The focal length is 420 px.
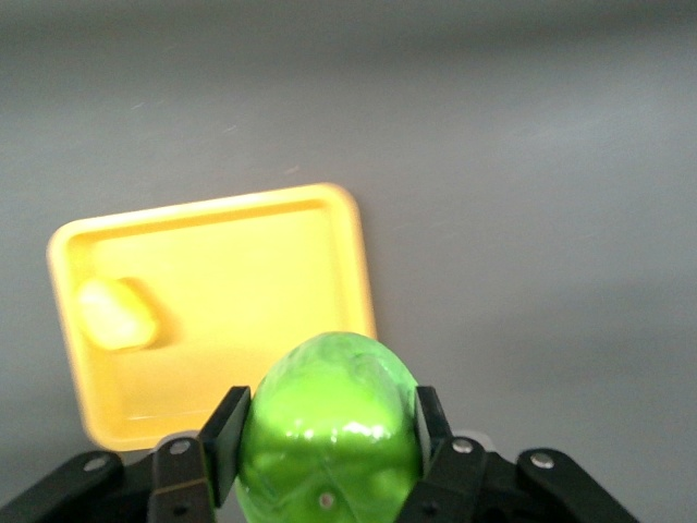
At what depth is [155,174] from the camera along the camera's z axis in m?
0.463

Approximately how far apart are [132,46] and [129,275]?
0.249 metres

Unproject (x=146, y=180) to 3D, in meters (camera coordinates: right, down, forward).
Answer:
(-0.227, -0.092, 0.464)

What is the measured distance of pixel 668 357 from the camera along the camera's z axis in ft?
1.543

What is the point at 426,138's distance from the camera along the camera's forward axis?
452 mm

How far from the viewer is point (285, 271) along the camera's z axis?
18.49 inches

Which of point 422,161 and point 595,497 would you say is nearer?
point 595,497

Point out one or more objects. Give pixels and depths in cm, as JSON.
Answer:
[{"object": "potato", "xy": [117, 314], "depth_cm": 42.3}, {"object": "green apple", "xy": [329, 418], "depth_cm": 12.7}, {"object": "tray", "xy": [282, 274], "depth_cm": 47.0}]

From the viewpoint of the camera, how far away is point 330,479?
12.1cm

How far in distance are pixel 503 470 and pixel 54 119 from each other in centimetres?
54.9

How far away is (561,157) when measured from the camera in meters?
0.451

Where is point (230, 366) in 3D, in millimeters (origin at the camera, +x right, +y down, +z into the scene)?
(-138, 118, 481)

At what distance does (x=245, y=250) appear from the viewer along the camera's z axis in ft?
1.537

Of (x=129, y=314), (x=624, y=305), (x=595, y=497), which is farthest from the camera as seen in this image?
(x=624, y=305)

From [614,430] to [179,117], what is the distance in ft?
1.982

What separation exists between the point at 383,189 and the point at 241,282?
189 millimetres

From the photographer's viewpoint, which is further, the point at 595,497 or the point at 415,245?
the point at 415,245

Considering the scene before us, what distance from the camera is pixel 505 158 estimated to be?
452 millimetres
